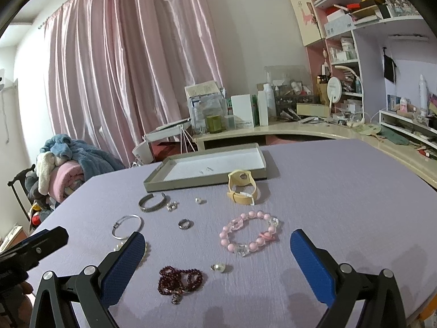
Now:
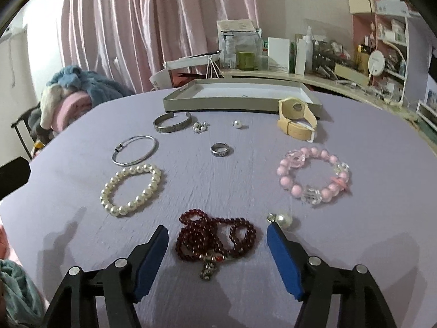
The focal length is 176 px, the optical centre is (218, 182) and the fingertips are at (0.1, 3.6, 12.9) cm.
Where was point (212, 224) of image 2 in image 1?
[177, 273]
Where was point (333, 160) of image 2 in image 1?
[266, 217]
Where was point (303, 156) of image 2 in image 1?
[241, 220]
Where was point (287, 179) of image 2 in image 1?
[224, 241]
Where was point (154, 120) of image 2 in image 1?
[139, 201]
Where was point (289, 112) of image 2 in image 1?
[238, 181]
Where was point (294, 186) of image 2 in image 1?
[229, 245]
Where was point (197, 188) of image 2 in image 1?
[170, 253]
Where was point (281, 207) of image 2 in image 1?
[221, 259]
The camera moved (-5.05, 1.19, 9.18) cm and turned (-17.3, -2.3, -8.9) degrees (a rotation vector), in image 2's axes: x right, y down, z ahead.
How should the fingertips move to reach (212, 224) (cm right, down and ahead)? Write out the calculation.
In image 1: (177, 273)
Lens distortion: too large to triangulate
Depth ≈ 13.0 cm
Right of the camera = (x - centre x) * depth / focal length = (212 - 218) * 13.0 / 176 = -0.4 cm
Down from the camera = (y - centre y) * depth / focal length = (224 - 182) * 13.0 / 176 = 3.1 cm
From the fingertips = (right, down, depth) - fingertips = (-0.4, 3.1, 13.0) - (0.1, 3.6, 12.9) = (-0.5, -0.5, 0.1) cm
Between the fingers? yes
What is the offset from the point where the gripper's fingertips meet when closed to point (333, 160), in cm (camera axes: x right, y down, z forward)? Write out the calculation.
In image 1: (266, 217)
Lens distortion: too large to triangulate
Depth ≈ 16.9 cm
Right of the camera ≈ 13.2 cm
Down from the camera ≈ -2.5 cm
From the fingertips = (right, down, depth) - fingertips = (13.2, -2.5, 16.9) - (0.1, 3.6, 12.9) = (13.1, -6.1, 4.0) cm
Between the fingers? no
